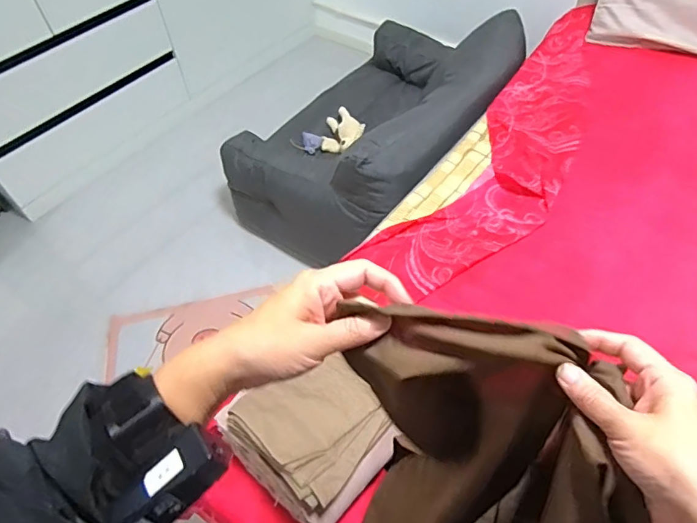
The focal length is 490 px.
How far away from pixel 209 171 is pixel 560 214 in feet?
5.817

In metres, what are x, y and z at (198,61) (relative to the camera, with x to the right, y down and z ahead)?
(-0.662, -0.882, 2.168)

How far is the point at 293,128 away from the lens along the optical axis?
70.08 inches

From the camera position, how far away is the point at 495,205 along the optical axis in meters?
1.186

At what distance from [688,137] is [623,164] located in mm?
237

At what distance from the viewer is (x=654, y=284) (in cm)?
105.0

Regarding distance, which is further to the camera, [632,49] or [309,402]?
[632,49]

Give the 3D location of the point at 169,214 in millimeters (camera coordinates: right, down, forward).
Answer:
(-861, -226, 2381)

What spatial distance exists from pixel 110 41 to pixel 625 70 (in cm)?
168.8

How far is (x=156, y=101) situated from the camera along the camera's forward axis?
2101 mm

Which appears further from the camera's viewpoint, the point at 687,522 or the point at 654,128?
the point at 654,128

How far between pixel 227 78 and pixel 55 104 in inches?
32.99

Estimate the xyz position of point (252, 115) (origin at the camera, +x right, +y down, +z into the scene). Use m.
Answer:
(-0.478, -0.726, 2.439)

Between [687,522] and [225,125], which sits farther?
[225,125]

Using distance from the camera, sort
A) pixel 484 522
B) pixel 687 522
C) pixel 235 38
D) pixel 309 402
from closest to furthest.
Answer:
pixel 687 522, pixel 484 522, pixel 309 402, pixel 235 38

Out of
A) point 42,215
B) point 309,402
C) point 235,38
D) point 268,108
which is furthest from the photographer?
point 268,108

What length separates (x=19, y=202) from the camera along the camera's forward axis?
5.953ft

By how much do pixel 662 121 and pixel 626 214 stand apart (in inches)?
15.29

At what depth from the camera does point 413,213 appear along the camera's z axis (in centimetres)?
118.1

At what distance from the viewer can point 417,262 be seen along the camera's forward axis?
3.574ft

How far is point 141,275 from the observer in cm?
237.5

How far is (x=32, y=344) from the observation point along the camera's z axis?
2.079 meters

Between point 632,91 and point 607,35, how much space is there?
0.268 meters
